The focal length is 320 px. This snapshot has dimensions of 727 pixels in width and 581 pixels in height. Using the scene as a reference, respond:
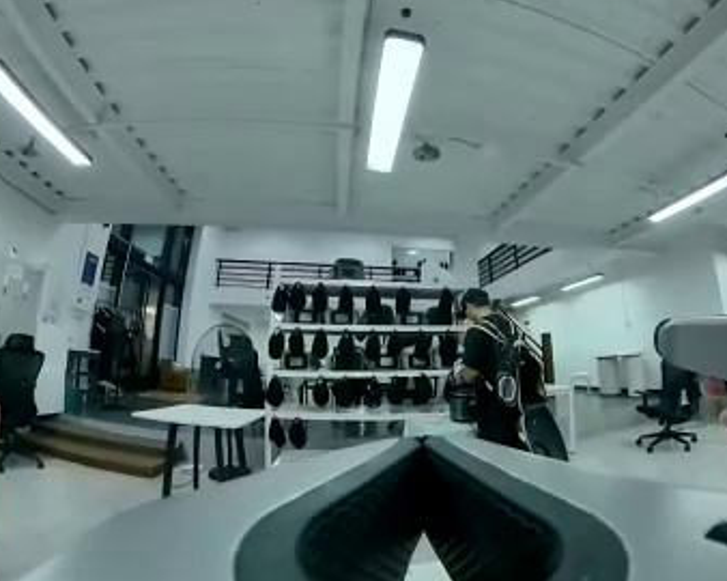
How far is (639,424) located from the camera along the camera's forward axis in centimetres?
315.4

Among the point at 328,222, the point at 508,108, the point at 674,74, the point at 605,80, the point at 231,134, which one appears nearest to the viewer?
the point at 674,74

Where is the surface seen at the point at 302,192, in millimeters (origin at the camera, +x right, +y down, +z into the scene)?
(-689, -1063, 3490)

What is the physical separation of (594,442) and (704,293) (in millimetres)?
2890

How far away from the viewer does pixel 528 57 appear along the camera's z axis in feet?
5.079

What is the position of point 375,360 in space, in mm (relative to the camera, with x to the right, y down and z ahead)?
(101, 658, 3023)

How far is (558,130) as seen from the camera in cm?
214.8

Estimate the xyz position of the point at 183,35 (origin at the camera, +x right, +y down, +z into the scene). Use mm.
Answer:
(-1143, -1486, 1553)

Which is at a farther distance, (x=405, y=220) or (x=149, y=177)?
(x=405, y=220)

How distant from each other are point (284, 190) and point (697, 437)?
533.0 cm

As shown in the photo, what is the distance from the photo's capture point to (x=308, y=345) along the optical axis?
9.918ft

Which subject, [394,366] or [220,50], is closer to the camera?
[220,50]

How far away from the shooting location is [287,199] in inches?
144.21

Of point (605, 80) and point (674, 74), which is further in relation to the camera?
point (605, 80)

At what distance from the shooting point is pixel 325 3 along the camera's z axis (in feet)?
4.521

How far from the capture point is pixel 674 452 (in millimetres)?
2116

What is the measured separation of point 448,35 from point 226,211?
9.971 feet

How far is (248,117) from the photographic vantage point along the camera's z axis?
230.9cm

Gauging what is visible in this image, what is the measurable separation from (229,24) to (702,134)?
12.344ft

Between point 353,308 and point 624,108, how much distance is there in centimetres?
283.8

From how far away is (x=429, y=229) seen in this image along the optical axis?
12.615 ft

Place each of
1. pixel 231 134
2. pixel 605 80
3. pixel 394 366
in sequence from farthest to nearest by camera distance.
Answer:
pixel 394 366 → pixel 231 134 → pixel 605 80

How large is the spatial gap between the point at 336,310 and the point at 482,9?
262.4 centimetres
